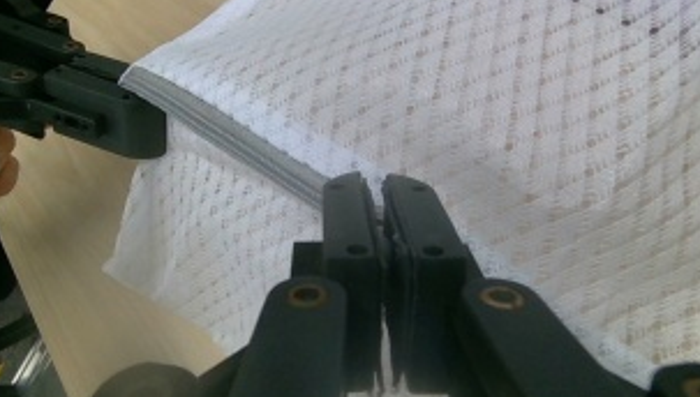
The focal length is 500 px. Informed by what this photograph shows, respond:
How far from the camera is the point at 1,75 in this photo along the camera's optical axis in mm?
130

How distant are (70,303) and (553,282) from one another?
9.46 inches

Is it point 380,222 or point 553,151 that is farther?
point 553,151

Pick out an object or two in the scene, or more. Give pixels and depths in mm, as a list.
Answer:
- weave [592,84]: 146 mm
- zipper [234,146]: 131 mm

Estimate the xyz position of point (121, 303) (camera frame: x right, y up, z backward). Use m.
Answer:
(-0.111, -0.051, -0.241)

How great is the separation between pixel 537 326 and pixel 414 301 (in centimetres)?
1.8

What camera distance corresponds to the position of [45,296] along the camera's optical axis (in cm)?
27.5

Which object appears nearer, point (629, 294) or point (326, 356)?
point (326, 356)

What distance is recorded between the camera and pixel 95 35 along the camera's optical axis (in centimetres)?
33.7

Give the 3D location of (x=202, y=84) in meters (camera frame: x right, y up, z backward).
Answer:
(-0.040, 0.031, -0.134)

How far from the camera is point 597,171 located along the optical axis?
0.142 metres

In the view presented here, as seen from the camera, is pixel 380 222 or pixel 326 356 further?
pixel 380 222

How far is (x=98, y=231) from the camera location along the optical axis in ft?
0.877

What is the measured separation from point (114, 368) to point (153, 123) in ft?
0.468

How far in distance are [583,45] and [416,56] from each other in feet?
0.159

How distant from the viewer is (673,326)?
0.412ft

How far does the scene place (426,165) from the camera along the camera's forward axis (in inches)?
5.79

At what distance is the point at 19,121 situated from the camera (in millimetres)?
139
